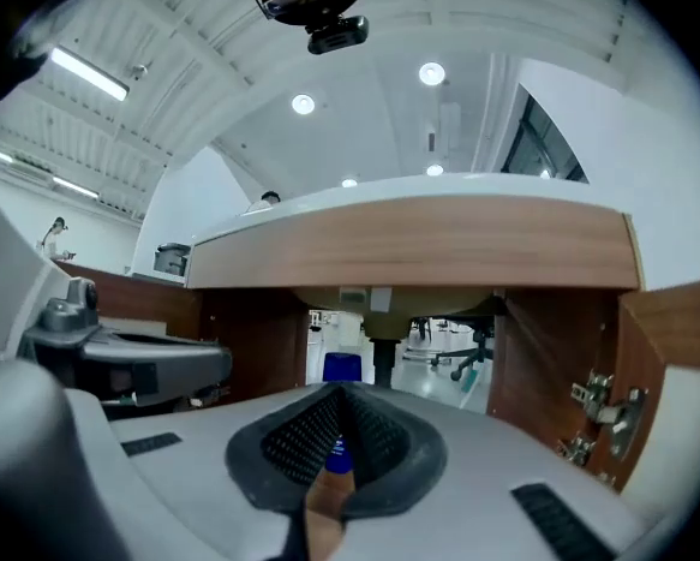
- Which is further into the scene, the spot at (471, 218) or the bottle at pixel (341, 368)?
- the bottle at pixel (341, 368)
